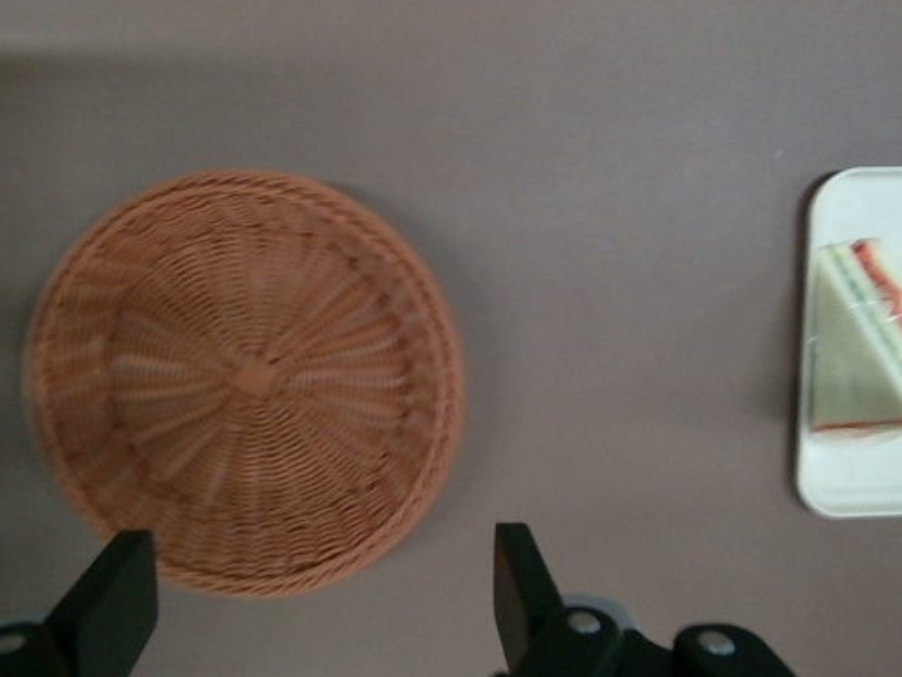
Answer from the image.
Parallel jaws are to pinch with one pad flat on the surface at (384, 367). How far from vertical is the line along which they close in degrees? 4°
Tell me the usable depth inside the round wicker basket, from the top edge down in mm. 46 mm
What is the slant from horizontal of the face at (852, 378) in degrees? 6°
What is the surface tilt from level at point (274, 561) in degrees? 48°
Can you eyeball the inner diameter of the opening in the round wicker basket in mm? 272 mm
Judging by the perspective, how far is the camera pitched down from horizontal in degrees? 80°
